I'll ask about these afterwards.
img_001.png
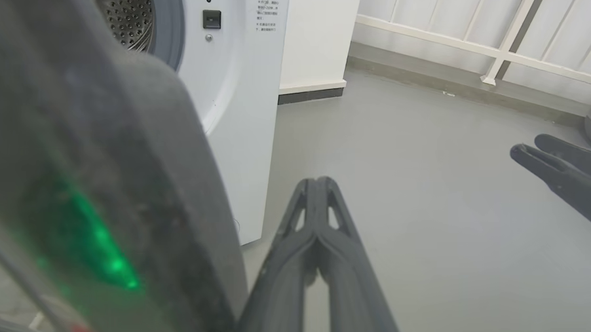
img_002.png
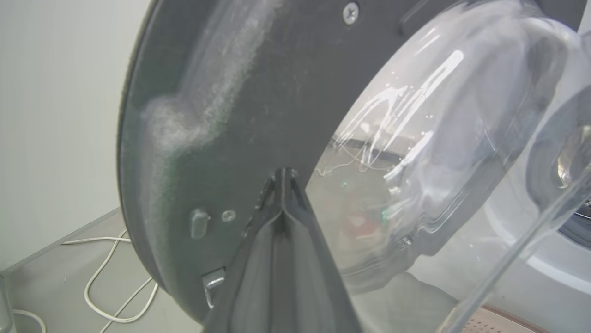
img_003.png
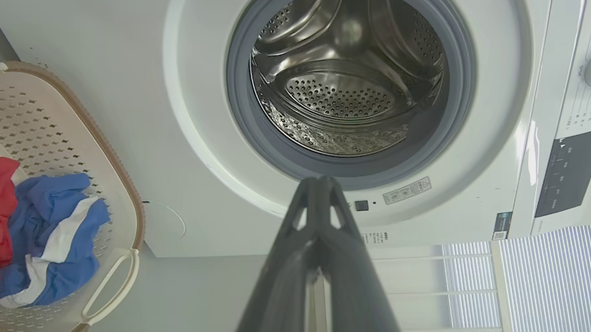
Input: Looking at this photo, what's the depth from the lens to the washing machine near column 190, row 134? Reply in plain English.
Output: Somewhere near 51.4 cm.
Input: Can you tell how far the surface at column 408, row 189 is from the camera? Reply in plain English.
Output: 52.7 cm, roughly.
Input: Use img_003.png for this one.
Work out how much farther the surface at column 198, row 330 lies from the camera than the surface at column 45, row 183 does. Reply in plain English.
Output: 41.4 cm more distance.
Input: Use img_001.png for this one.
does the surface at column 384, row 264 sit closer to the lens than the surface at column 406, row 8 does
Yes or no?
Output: Yes.
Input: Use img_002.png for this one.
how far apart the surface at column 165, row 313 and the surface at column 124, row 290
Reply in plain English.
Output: My estimate is 14.9 cm.
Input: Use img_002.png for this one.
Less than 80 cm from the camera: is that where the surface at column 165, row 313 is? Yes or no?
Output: Yes.
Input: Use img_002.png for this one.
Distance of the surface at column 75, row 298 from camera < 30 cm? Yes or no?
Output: No.
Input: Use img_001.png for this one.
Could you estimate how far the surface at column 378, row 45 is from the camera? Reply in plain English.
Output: 184.2 cm from the camera.
